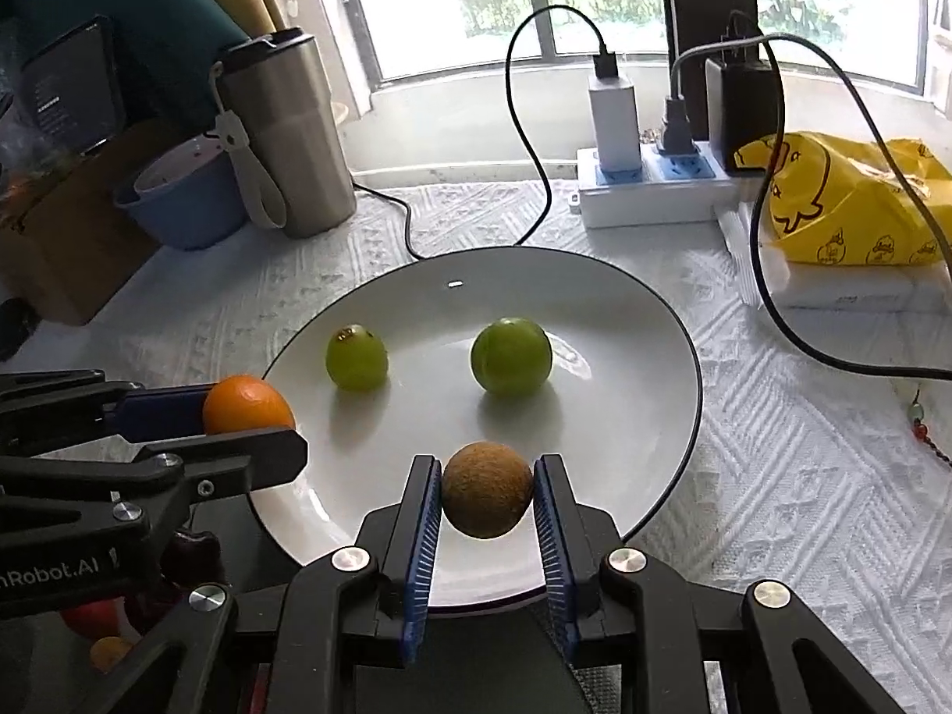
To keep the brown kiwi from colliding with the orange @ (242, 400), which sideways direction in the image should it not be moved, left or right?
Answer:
Left.
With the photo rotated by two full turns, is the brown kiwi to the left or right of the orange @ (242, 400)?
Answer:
Right.
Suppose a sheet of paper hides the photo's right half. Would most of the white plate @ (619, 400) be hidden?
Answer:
Yes.
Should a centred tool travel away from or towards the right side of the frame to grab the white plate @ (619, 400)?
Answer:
Towards.
